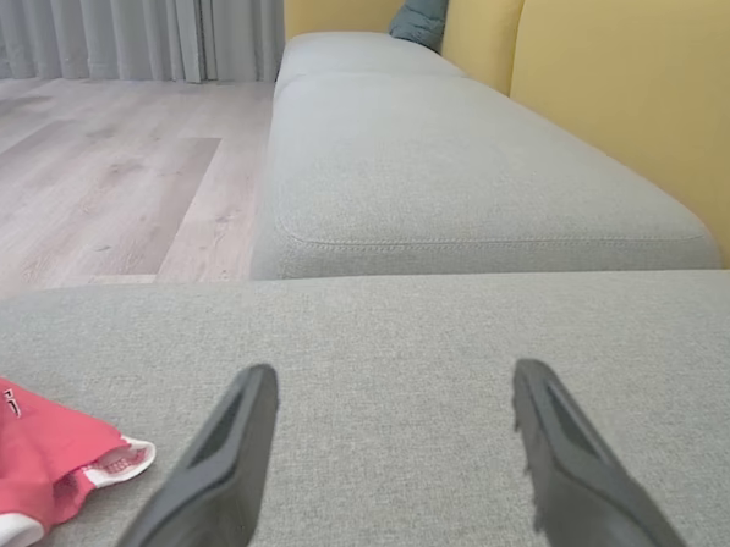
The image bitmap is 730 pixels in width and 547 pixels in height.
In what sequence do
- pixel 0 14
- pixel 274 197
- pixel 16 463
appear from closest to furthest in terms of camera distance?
pixel 16 463 < pixel 274 197 < pixel 0 14

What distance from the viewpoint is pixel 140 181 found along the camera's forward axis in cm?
190.7

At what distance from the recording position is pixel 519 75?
5.218 feet

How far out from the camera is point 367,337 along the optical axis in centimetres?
38.8

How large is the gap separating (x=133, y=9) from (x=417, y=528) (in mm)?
3825

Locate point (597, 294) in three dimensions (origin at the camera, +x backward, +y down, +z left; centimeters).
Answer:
(-45.4, 1.7, -17.9)

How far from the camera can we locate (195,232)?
5.105 feet

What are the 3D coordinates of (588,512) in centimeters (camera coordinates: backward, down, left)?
(-7.3, 3.1, -2.9)

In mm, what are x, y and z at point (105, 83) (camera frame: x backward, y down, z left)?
(-3511, -1066, 1458)

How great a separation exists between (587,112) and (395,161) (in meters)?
0.559

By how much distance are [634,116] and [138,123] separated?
216.9 cm

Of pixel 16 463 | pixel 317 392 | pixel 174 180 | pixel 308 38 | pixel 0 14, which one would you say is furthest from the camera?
pixel 0 14

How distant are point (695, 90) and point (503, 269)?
43.0cm

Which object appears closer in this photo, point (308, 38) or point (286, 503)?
point (286, 503)

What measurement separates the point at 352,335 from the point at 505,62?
150.1cm

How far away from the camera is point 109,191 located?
72.12 inches

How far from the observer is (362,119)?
1044 mm

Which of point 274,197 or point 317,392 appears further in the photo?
point 274,197

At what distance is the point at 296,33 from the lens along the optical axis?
2806mm

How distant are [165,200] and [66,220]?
26.7cm

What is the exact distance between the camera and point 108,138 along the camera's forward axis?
2.402 meters

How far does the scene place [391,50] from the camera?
208.9 cm

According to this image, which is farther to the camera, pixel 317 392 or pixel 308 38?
pixel 308 38
